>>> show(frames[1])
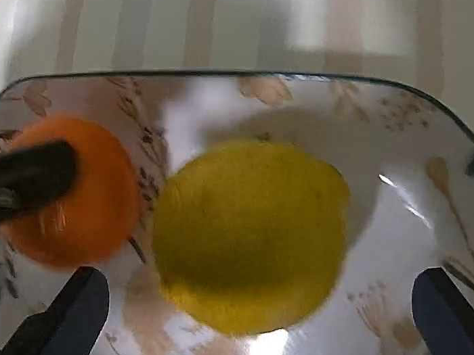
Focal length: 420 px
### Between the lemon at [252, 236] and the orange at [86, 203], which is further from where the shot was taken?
the orange

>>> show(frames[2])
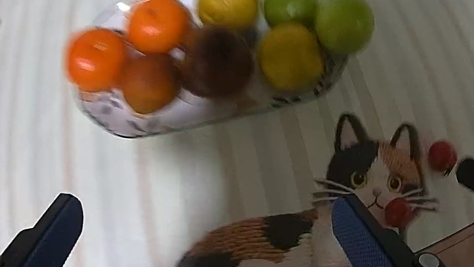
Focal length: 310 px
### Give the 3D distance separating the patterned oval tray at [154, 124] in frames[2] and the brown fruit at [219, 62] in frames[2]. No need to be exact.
88 millimetres

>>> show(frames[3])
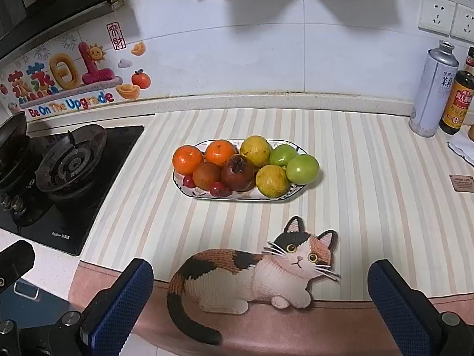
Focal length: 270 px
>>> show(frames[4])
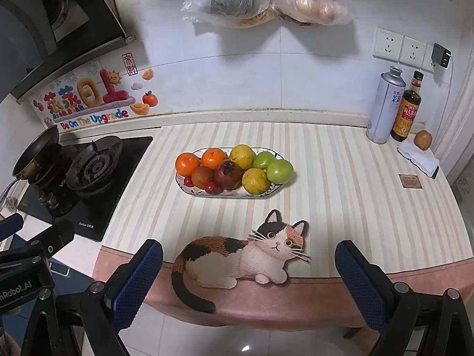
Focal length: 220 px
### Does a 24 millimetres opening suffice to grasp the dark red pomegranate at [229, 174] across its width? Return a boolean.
false

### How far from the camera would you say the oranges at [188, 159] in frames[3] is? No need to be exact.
509 millimetres

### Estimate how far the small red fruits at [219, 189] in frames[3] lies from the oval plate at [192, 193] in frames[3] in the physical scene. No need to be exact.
66 millimetres

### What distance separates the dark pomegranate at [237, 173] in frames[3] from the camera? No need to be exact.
465 millimetres

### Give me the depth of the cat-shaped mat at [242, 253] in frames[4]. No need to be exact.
412 millimetres

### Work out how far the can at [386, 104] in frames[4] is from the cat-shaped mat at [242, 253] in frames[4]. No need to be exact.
535 millimetres

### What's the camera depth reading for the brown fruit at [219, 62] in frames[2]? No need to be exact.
231 millimetres

